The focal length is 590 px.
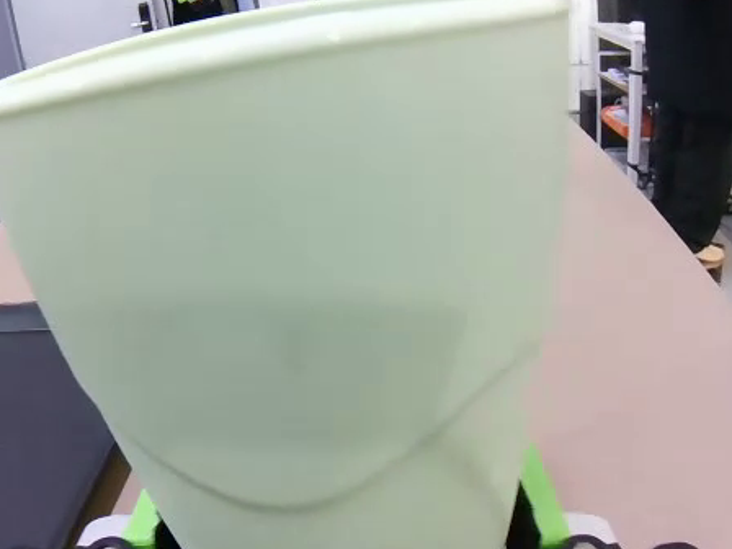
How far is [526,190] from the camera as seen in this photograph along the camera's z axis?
0.205ft

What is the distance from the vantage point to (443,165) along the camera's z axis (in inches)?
2.17

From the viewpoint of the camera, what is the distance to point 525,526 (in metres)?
0.109

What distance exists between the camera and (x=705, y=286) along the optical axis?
0.951 ft

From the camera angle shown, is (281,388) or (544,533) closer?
(281,388)

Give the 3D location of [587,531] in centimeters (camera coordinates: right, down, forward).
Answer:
(4.2, 4.8, 9.9)

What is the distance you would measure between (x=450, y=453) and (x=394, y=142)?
0.143 ft

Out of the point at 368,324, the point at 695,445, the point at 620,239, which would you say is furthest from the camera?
the point at 620,239

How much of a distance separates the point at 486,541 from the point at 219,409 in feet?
0.185

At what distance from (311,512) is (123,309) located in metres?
0.037

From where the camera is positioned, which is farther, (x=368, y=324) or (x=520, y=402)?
(x=520, y=402)

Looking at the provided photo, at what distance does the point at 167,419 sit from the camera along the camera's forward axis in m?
0.069

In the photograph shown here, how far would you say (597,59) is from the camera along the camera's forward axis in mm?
3147

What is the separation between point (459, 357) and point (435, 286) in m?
0.011

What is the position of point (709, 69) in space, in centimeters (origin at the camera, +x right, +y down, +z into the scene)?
(105.6, -63.4, 153.0)

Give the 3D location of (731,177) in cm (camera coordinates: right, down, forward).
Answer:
(126.3, -34.5, 176.2)

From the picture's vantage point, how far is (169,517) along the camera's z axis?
8.8cm

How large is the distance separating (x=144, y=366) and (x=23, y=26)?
460.4 centimetres

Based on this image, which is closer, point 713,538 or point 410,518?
point 410,518

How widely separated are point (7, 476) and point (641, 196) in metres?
0.429

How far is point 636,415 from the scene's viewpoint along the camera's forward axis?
215 mm

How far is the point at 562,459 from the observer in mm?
201

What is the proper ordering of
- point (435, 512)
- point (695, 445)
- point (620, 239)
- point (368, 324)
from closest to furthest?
point (368, 324) < point (435, 512) < point (695, 445) < point (620, 239)
